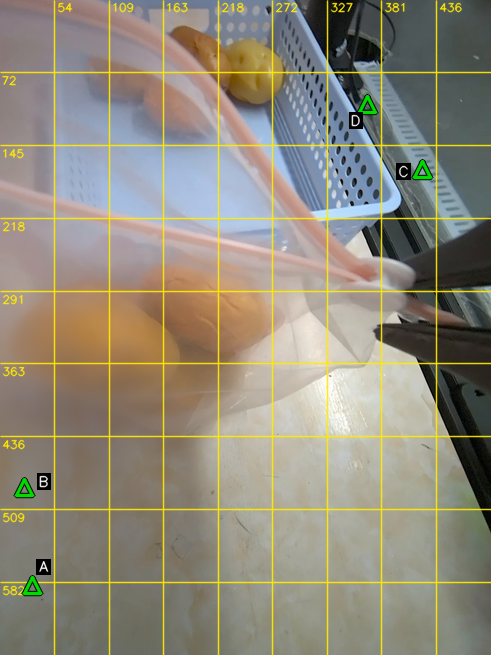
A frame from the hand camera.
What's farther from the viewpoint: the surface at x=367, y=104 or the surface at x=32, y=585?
the surface at x=367, y=104
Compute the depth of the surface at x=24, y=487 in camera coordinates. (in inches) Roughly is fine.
roughly 8 inches
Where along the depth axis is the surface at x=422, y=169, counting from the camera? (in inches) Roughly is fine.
roughly 14 inches
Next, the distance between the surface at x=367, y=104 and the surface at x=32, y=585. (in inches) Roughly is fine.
roughly 24 inches
